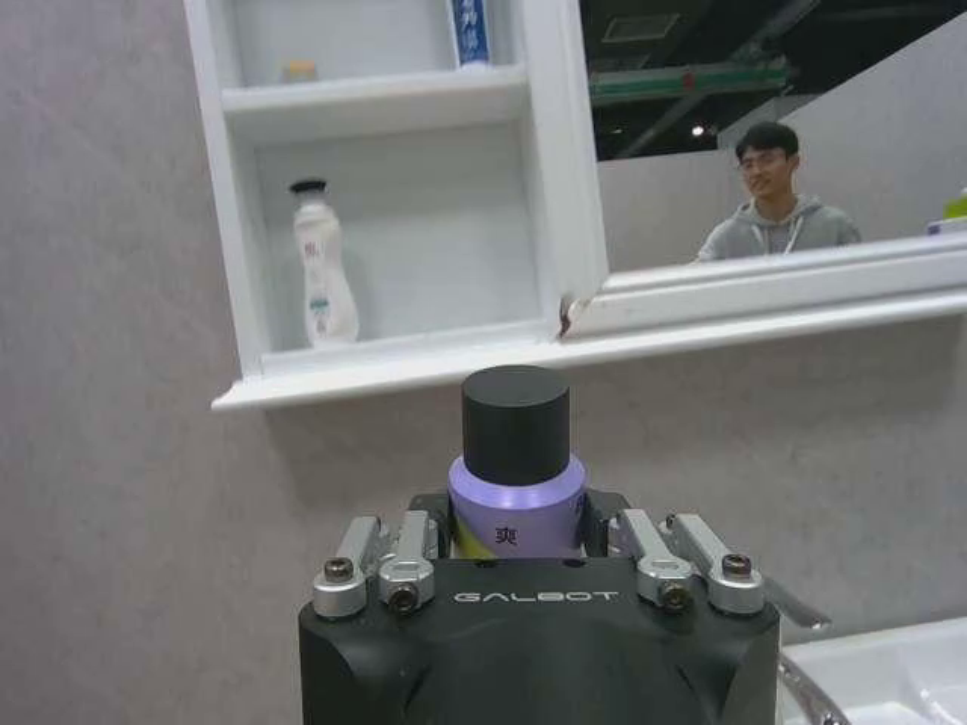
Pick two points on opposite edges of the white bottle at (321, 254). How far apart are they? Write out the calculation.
True span ≈ 12.9 cm
Endpoints: (311, 180), (334, 343)
Span in the image = sqrt((334 - 311)^2 + (343 - 180)^2) = 165 px
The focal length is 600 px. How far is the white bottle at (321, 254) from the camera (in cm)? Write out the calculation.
Distance = focal length * true span / span in the image = 600 * 12.9 / 165 = 46.9 cm
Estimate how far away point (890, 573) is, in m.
0.59
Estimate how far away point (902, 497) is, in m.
0.59
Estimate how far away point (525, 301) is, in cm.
54.1
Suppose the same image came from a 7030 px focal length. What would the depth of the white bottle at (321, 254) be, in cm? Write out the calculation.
Distance = focal length * true span / span in the image = 7030 * 12.9 / 165 = 549.6 cm
